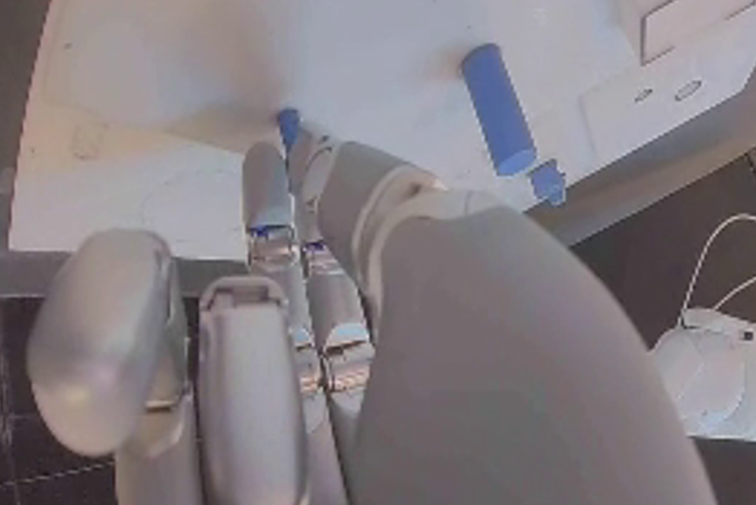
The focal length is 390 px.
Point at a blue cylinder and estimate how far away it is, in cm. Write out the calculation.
Location: (503, 125)
Edges: (477, 47), (519, 170)
Apparent size = sqrt((519 - 477)^2 + (170 - 47)^2) = 130 px
True size ≈ 4.2 cm
Depth = focal length * true size / apparent size = 390 * 4.2 / 130 = 12.6 cm
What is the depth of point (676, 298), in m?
0.611
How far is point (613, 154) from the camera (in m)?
0.317
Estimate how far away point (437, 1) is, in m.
0.123
